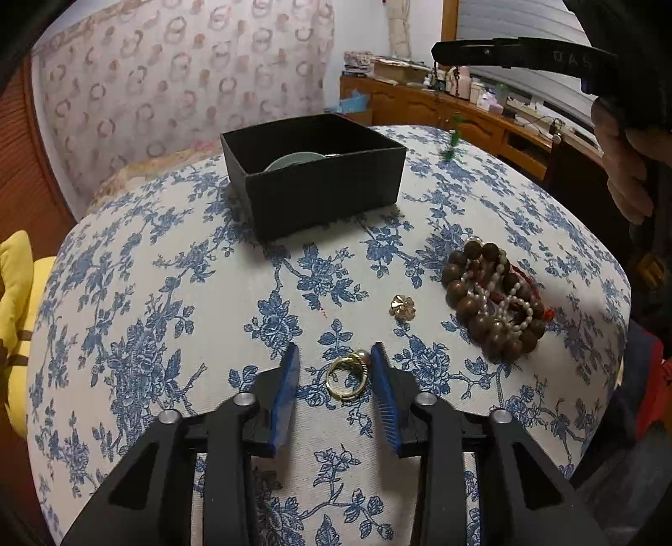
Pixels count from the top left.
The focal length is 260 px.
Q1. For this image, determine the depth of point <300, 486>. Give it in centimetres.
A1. 8.8cm

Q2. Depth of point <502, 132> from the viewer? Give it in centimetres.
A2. 92.8cm

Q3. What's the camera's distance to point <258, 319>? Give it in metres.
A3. 0.144m

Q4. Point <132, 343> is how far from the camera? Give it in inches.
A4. 5.0in

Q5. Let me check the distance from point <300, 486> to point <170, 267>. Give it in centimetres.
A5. 17.2cm

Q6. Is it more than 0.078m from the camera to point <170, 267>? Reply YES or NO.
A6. YES

